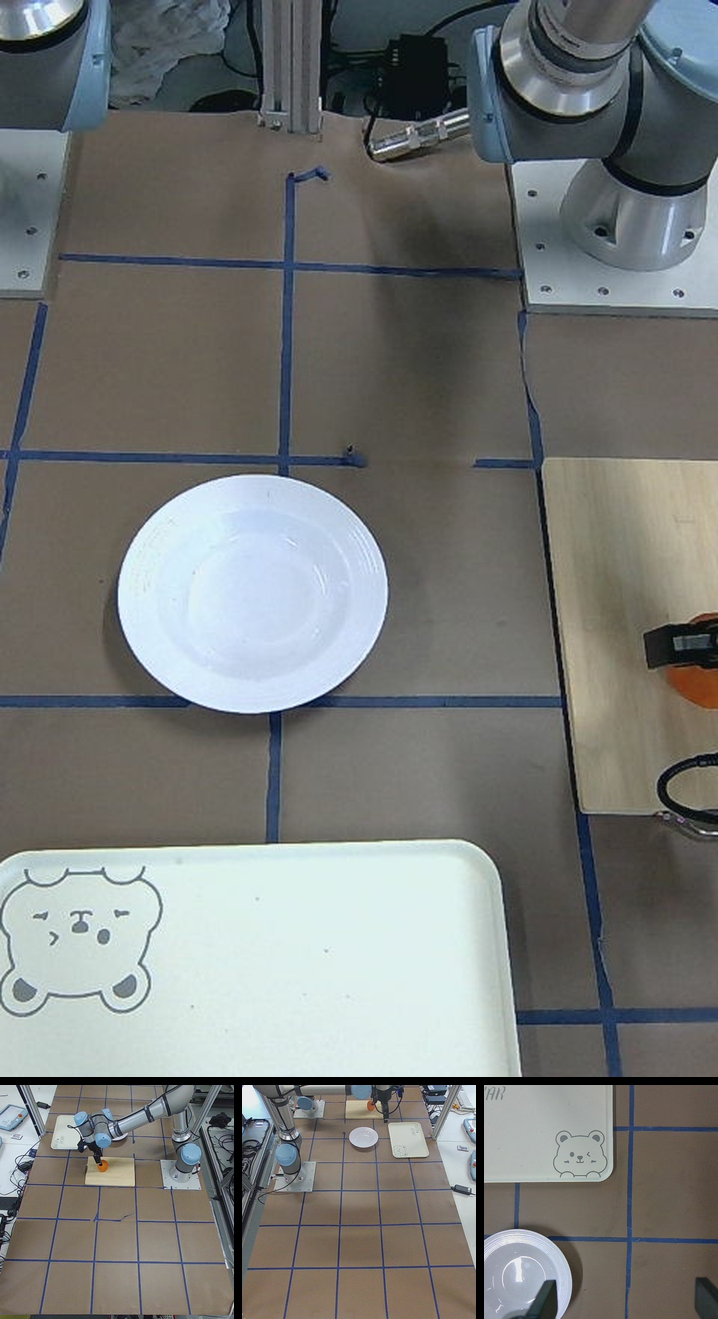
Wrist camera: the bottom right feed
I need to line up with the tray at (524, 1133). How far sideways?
0.195 m left.

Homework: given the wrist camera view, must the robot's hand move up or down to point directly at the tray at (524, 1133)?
Up.

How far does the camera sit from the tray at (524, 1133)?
~0.492 m.

